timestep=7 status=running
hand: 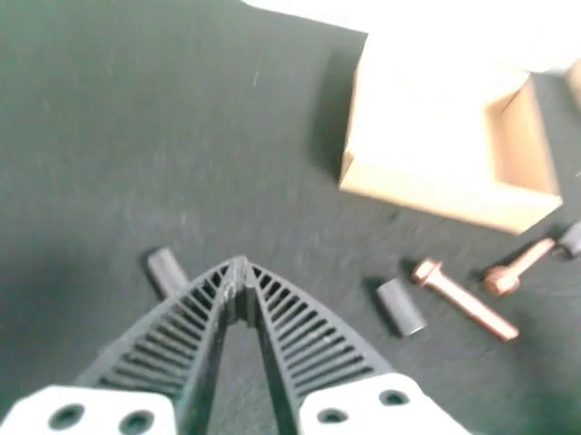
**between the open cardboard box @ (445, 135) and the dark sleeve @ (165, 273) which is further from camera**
the open cardboard box

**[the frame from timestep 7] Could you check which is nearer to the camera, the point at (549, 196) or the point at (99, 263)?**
the point at (99, 263)

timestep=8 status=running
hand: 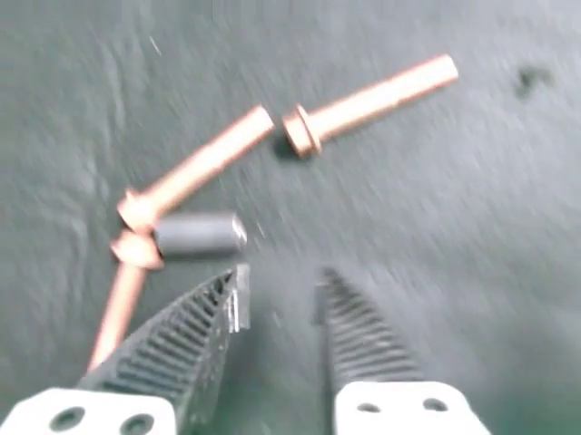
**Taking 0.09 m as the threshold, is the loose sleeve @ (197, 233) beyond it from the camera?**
yes

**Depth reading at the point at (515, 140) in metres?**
about 0.157 m

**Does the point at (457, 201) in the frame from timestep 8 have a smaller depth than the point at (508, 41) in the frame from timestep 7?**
yes

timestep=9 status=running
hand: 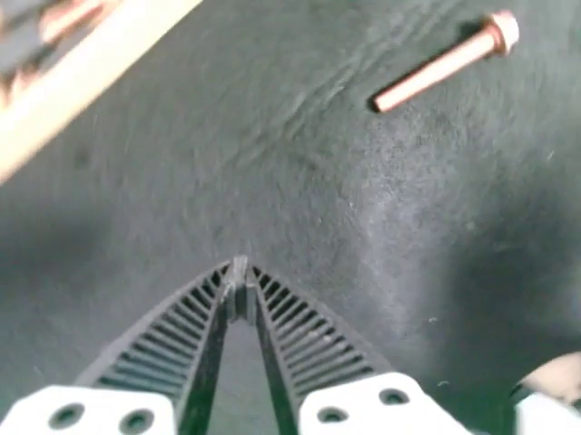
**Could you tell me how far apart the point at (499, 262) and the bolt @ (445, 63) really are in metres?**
about 0.106 m

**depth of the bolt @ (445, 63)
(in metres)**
about 0.197 m

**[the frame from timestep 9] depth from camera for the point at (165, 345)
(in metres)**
about 0.091 m

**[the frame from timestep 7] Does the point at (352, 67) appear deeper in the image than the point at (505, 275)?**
yes

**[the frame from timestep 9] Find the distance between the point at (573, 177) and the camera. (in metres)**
about 0.212 m

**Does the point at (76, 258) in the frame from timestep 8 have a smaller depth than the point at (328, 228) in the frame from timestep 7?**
yes

